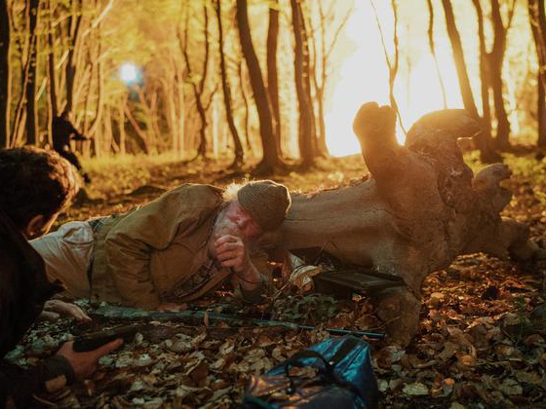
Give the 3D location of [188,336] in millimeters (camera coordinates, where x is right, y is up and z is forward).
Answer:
(-662, -1037, 3982)

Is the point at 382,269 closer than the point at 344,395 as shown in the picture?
No

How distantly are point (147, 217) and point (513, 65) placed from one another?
2843 centimetres

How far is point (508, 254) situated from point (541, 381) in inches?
105

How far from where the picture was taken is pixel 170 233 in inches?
163

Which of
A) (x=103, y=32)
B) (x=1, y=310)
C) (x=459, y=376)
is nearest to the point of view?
(x=1, y=310)

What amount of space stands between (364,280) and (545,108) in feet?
45.1

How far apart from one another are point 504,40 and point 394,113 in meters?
11.2

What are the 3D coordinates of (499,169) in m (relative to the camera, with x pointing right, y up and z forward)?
(2.45, 0.37, 5.55)

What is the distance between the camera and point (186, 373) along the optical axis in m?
3.50

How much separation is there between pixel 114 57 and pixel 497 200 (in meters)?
21.0

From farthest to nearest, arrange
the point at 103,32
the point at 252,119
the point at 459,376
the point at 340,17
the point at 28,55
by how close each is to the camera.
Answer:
the point at 252,119
the point at 340,17
the point at 103,32
the point at 28,55
the point at 459,376

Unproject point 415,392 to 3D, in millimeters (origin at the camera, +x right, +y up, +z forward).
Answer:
(937, -1238, 3358)

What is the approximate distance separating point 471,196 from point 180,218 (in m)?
2.92

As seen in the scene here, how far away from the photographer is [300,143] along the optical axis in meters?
14.6

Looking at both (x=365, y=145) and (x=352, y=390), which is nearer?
(x=352, y=390)

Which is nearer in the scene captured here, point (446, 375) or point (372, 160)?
point (446, 375)

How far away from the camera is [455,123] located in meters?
5.10

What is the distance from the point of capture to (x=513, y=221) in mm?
5764

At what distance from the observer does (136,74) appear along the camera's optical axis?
32.5 meters

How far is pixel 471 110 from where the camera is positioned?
10.2 metres

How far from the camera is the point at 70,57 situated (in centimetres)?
1597

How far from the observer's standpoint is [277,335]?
13.2 ft
